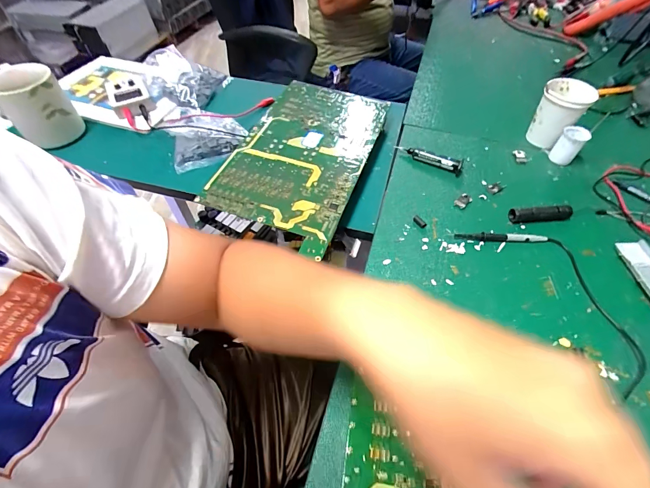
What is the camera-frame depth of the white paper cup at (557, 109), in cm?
55.8
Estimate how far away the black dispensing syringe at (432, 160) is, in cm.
54.3
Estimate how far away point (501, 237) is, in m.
0.446
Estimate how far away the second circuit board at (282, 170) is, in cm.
52.0
